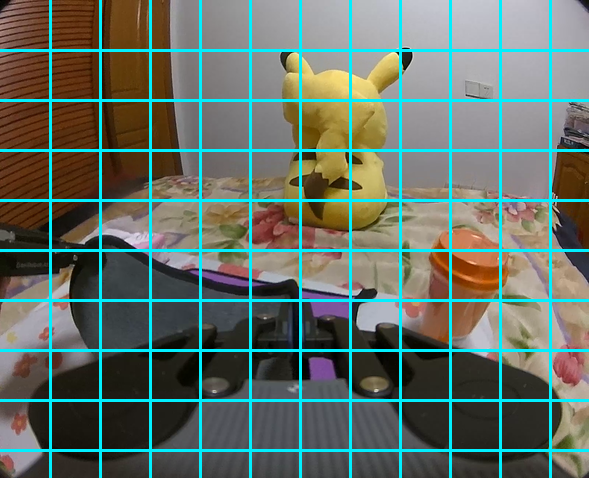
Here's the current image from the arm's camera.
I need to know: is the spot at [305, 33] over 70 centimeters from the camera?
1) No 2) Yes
2)
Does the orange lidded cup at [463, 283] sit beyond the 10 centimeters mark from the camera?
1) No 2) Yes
2)
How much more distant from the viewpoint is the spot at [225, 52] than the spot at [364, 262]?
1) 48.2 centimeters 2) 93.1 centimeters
2)
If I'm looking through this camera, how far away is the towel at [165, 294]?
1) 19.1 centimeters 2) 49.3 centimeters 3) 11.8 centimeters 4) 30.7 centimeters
1)
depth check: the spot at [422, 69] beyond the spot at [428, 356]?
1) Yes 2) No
1)
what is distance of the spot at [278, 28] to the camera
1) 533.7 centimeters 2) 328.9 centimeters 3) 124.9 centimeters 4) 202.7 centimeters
3)
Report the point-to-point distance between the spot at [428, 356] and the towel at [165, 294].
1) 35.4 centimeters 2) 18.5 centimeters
2)
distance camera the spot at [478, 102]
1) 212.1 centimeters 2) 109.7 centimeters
2)
